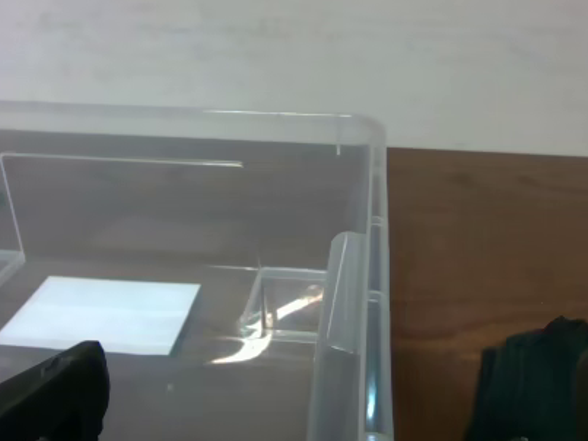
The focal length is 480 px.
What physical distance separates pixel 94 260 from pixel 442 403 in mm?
285

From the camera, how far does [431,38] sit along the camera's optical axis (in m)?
0.516

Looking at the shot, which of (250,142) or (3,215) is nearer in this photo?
(250,142)

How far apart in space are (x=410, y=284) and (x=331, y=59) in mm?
296

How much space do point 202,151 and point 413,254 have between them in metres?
0.197

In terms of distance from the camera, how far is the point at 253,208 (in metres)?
0.367

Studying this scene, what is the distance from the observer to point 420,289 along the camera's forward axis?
36.8 cm

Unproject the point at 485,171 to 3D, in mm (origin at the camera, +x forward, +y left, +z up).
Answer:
(533, -224, 57)

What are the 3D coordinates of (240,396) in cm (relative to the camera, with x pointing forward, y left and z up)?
(28.8, 3.1, -10.4)

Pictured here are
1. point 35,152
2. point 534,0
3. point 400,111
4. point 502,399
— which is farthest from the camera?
point 400,111

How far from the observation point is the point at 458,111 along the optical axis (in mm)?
554

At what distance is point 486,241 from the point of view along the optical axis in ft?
1.373

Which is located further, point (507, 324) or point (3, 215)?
point (3, 215)

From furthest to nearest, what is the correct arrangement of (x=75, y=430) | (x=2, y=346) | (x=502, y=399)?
(x=2, y=346), (x=502, y=399), (x=75, y=430)

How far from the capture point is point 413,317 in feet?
1.127

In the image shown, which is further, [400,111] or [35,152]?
[400,111]

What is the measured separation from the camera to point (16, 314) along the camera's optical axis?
0.347 metres

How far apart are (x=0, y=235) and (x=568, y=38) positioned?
590 mm

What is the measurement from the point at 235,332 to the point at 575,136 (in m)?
0.475

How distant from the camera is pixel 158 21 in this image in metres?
0.556

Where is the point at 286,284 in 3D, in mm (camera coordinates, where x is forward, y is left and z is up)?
(375, 4, -50)

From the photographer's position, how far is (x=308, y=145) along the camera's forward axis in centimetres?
33.3

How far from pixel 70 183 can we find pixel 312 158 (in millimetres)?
185
